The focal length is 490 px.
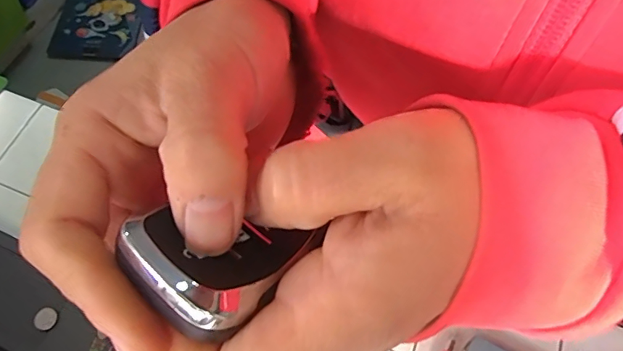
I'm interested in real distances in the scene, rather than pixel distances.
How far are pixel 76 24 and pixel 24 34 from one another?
0.499 ft

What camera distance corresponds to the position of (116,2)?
59.62 inches

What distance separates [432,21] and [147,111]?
0.100 metres

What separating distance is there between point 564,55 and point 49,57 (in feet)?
5.162

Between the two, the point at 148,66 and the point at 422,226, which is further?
the point at 148,66

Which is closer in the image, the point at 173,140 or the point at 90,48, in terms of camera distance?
the point at 173,140

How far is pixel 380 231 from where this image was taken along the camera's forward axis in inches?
4.32

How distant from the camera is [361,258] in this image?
0.353 feet

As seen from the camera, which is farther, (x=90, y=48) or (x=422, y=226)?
(x=90, y=48)

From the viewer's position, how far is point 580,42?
0.503ft

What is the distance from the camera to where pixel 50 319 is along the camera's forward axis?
1.330ft

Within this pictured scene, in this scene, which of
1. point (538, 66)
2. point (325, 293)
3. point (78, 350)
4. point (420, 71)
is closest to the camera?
point (325, 293)

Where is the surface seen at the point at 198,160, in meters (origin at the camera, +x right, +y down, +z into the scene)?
(-0.025, -0.003, 0.107)

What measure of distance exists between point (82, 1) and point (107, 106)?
164.2 centimetres

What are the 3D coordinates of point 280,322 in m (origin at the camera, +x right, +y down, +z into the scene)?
(-0.007, 0.032, 0.106)

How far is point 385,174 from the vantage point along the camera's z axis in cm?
10.8

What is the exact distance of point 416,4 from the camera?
0.170 m

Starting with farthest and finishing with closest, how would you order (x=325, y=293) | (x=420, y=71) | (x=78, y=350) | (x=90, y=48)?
(x=90, y=48), (x=78, y=350), (x=420, y=71), (x=325, y=293)

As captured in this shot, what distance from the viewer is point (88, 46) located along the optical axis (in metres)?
1.420

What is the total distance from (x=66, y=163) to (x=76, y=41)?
1.520 m

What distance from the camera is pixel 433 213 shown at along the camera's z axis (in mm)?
110

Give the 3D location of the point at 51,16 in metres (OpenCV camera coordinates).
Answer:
(-0.816, -0.499, 1.465)

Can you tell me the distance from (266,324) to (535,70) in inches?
4.77
